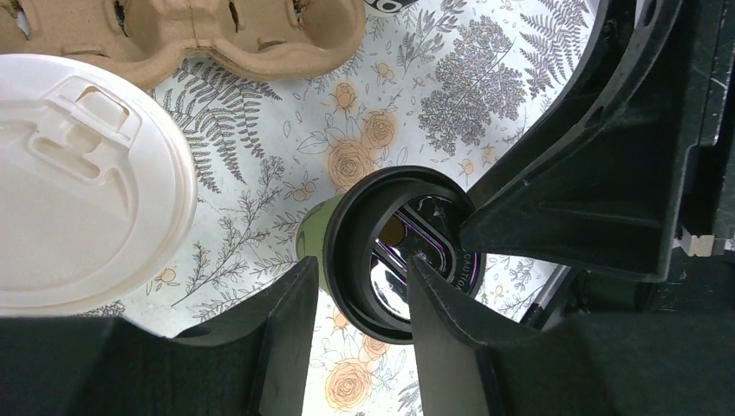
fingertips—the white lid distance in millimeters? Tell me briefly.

97 mm, roughly.

